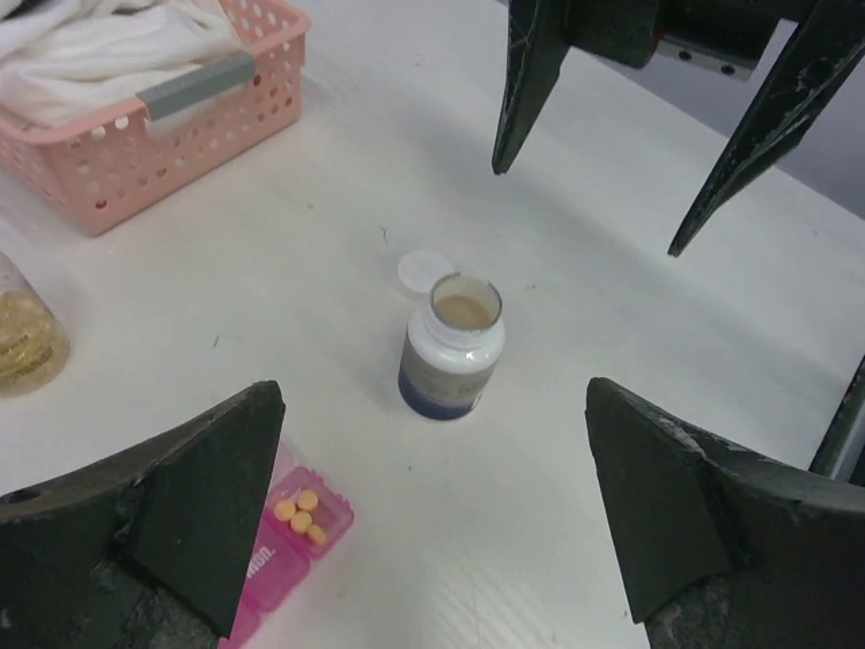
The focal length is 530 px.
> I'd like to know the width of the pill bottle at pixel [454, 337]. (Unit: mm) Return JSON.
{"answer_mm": 45}
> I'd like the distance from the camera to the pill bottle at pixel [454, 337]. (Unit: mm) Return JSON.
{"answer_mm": 241}
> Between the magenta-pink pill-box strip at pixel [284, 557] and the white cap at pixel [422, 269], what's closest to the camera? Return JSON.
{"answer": "magenta-pink pill-box strip"}
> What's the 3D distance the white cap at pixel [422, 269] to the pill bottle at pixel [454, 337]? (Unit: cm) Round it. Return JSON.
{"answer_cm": 12}
